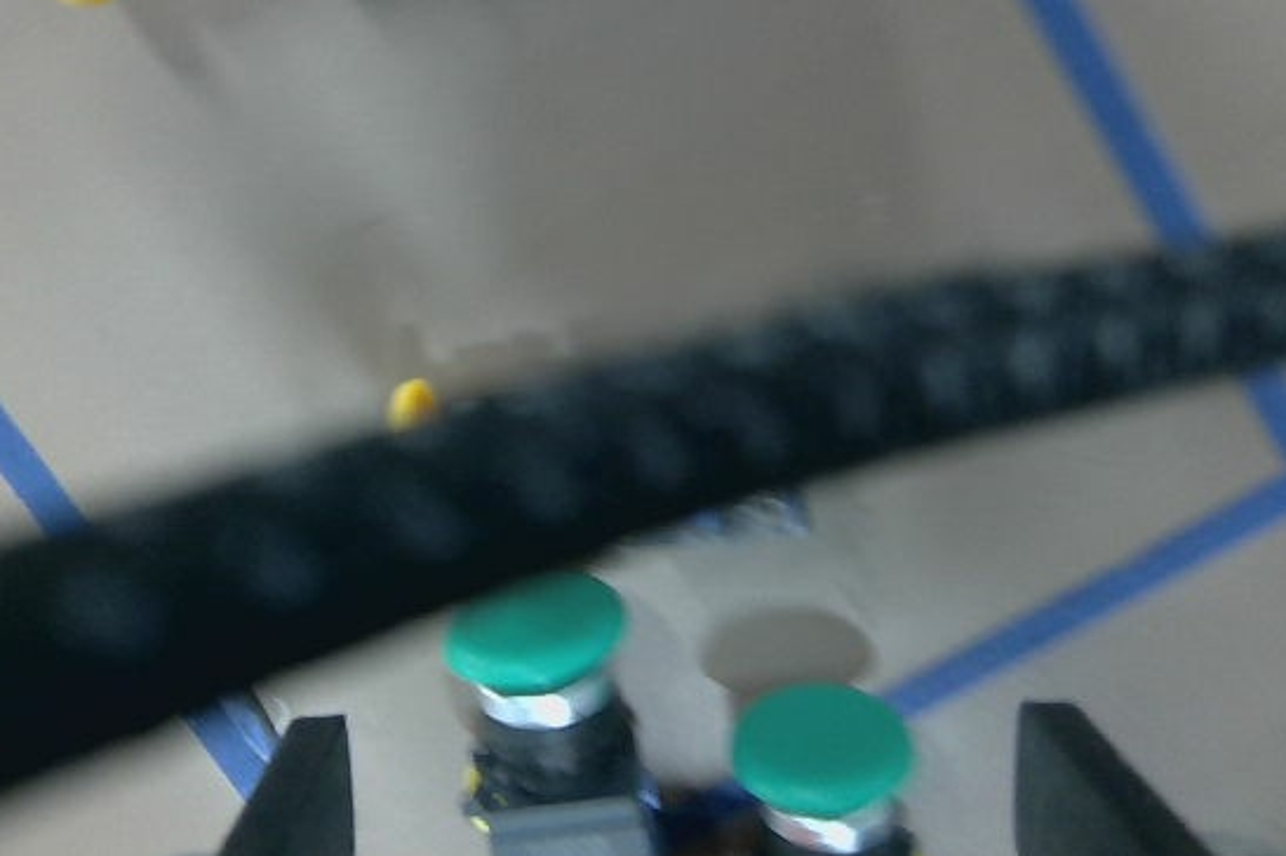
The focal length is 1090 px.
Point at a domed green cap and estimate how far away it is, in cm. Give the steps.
Pixel: (821, 749)
Opposite edges: (734, 751), (913, 751)
Apparent size = 913 - 734 = 179 px
Physical size ≈ 4.0 cm
Distance = focal length · physical size / apparent size = 1090 · 4.0 / 179 = 24.4 cm
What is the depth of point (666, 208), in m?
0.245
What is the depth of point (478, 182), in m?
0.243
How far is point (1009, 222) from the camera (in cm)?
24.5
